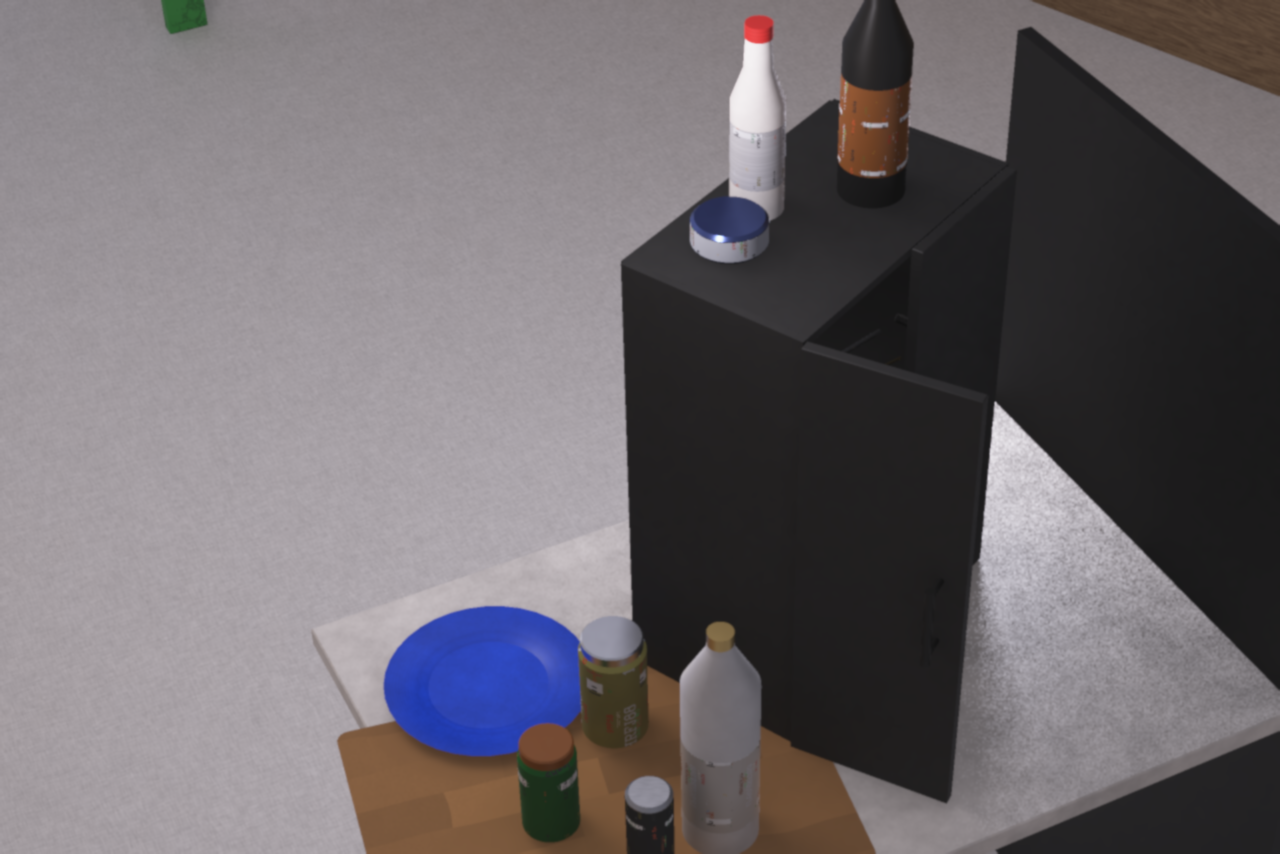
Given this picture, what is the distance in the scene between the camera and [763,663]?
2.753 meters

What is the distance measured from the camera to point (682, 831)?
2.697m

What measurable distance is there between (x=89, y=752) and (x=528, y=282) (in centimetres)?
147.2

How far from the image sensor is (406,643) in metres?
2.923

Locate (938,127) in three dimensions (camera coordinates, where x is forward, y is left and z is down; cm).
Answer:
(535.8, -67.5, -67.7)

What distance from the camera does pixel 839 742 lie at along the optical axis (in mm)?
2745

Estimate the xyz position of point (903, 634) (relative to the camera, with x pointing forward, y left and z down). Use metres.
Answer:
(2.589, -0.288, 0.227)

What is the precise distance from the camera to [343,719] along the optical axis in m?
3.981

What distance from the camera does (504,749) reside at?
9.133 feet

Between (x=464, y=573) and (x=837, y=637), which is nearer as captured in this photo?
(x=837, y=637)

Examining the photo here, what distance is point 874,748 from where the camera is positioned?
2.722m

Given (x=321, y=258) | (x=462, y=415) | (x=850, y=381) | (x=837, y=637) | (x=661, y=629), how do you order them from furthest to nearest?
1. (x=321, y=258)
2. (x=462, y=415)
3. (x=661, y=629)
4. (x=837, y=637)
5. (x=850, y=381)

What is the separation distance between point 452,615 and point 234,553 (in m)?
1.437

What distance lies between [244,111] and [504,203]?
73.4cm

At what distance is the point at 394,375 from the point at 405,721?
1.943 metres

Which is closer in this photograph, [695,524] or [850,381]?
[850,381]

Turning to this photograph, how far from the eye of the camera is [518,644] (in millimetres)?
2930
